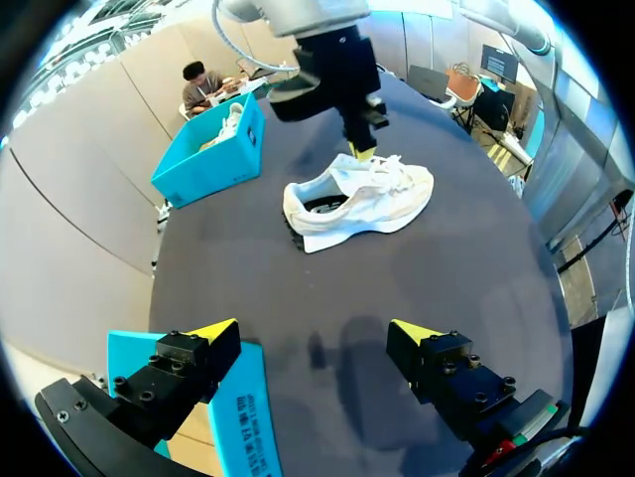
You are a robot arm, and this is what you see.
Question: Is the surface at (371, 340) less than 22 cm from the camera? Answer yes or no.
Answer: No

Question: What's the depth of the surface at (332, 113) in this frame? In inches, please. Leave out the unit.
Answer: 24.3

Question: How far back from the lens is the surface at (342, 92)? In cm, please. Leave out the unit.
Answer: 16.0

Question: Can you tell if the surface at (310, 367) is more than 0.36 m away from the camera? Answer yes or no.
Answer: No

